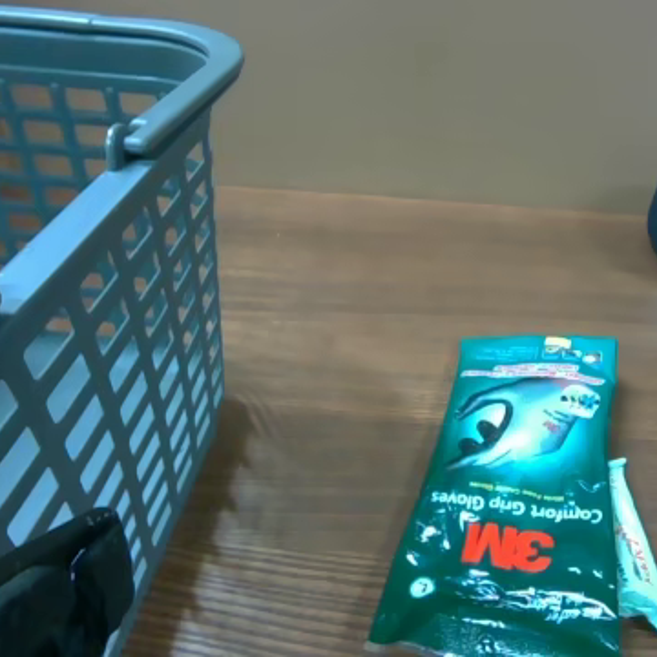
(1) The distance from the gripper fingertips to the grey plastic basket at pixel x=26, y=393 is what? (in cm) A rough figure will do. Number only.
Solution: 16
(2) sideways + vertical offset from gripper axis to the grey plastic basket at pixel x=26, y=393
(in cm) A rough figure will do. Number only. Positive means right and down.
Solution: (-13, 3)
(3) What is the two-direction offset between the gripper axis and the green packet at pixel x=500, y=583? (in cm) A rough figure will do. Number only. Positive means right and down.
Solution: (5, 22)
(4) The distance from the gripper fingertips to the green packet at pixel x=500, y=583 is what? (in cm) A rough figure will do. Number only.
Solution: 29
